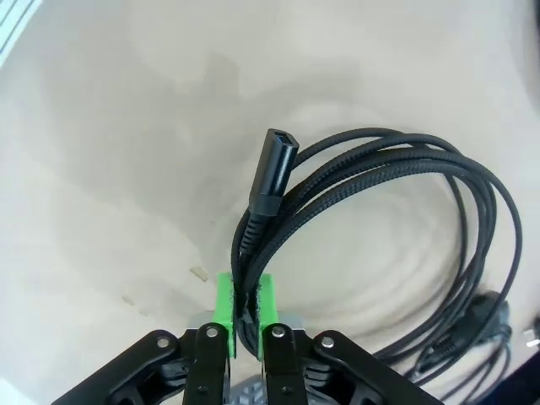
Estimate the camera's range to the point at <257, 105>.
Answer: 0.142 m
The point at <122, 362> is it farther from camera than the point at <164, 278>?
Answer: no
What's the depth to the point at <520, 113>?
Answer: 0.144 m
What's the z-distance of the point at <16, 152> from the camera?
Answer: 0.141 m
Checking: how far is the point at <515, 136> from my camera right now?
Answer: 0.151 m
